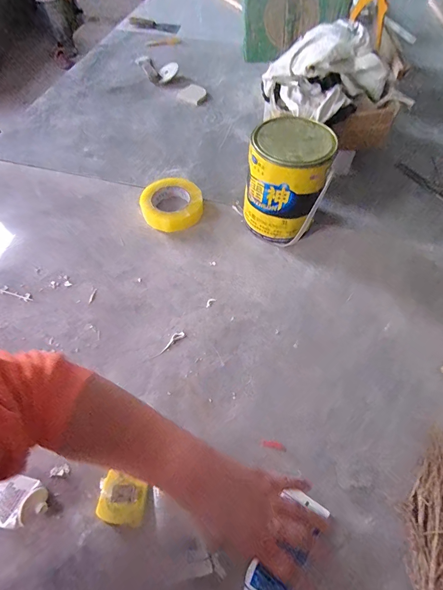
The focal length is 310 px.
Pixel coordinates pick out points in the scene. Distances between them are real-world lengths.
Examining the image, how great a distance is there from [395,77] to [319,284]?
0.787 metres

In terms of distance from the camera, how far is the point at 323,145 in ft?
1.634

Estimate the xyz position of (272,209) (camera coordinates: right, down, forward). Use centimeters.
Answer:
(9.1, -15.2, 55.8)

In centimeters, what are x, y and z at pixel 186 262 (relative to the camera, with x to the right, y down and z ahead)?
(-6.7, -6.2, 60.2)

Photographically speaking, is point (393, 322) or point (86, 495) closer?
point (86, 495)

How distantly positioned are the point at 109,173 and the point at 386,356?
2.275 feet

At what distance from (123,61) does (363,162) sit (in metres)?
0.831

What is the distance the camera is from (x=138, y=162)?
741 mm

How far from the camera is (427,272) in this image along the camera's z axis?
22.48 inches

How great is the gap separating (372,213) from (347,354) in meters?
0.327

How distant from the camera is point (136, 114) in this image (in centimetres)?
85.0

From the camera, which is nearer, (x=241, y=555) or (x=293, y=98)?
(x=241, y=555)

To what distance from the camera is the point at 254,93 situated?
919 millimetres

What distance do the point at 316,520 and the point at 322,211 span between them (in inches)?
20.77

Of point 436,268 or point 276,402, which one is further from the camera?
point 436,268

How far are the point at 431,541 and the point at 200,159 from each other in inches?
30.99

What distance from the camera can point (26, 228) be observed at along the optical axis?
652 mm

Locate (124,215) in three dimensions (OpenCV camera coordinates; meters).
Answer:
(-0.205, -0.168, 0.667)

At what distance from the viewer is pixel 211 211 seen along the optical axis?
0.660 metres

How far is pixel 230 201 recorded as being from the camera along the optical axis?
68.7cm

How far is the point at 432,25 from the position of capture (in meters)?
1.041

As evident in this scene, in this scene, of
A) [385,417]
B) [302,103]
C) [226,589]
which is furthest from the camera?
[302,103]

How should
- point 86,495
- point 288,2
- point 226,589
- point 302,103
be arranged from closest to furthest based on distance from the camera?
point 226,589 < point 86,495 < point 302,103 < point 288,2
